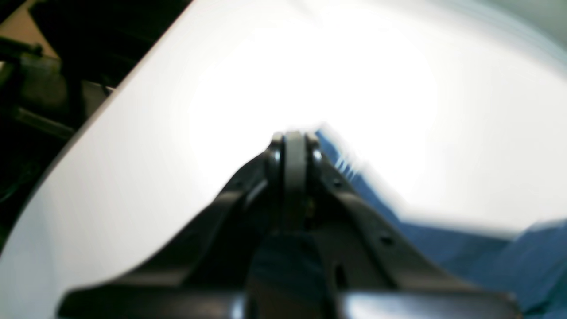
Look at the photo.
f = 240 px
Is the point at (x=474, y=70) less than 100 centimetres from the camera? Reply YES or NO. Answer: YES
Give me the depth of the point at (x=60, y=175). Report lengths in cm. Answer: Approximately 24.5 centimetres
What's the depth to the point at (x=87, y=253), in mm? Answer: Approximately 220 millimetres
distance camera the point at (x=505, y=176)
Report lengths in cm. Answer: Approximately 31.7 centimetres
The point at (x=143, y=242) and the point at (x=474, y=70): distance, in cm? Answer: Approximately 53.4 centimetres
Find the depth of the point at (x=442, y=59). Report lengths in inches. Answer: Approximately 15.8 inches
